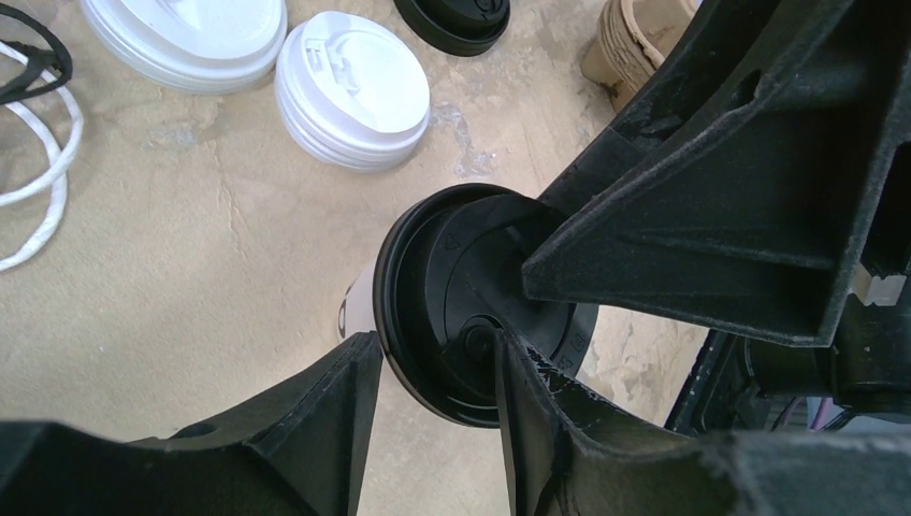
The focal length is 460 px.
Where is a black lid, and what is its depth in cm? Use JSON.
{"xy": [460, 26], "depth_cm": 30.5}
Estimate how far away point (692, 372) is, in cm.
38.4
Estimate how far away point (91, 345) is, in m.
0.194
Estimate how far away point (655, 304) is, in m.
0.129
